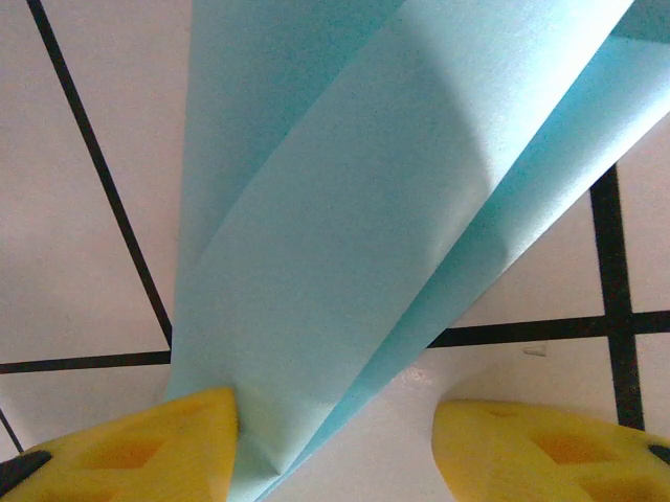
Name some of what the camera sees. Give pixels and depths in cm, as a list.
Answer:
- worktop [84, 210]: 9.7 cm

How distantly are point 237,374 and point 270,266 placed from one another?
30 mm

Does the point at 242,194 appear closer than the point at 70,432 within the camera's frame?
Yes

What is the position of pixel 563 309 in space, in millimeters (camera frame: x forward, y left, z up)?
(68, -38, -9)

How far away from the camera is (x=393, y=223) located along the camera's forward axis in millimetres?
70

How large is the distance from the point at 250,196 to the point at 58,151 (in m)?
0.051

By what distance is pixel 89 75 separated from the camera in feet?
0.274

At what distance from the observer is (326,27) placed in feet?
0.214

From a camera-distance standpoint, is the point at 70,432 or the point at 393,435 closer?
the point at 393,435

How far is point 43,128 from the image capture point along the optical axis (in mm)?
93

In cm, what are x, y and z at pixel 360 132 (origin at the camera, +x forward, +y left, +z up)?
(6.6, -0.4, 2.0)

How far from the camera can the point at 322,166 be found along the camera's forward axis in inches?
2.80

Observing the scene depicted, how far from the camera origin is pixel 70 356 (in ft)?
0.391

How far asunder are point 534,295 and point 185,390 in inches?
3.28

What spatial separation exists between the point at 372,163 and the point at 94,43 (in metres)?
0.061

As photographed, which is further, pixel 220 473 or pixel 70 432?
pixel 70 432

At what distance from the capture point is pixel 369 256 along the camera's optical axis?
0.240ft

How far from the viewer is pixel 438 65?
58mm
